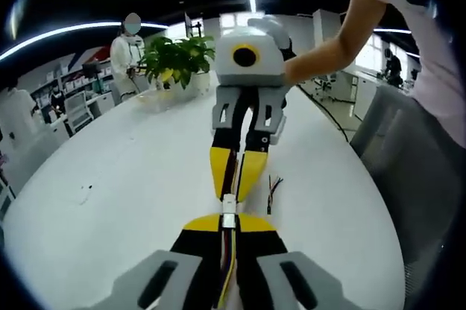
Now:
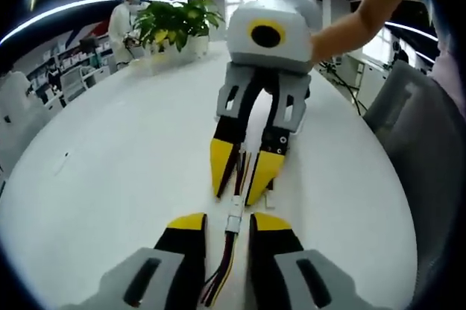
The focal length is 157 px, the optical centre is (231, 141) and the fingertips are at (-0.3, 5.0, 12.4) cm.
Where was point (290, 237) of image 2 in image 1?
[274, 239]
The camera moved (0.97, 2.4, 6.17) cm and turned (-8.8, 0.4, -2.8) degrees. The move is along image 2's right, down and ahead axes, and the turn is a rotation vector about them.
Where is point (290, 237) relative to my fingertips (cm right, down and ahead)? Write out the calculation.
Match in image 1: (274, 239)
Lens distortion: too large to triangulate
Depth by eye ≈ 7.0 cm
Right of the camera ≈ 3.2 cm
Down from the camera ≈ 5.3 cm
Offset = (right, down, depth) − fingertips = (3.2, 5.3, 7.0) − (-0.3, 5.0, 12.4) = (3.5, 0.3, -5.4) cm
Between the fingers? no
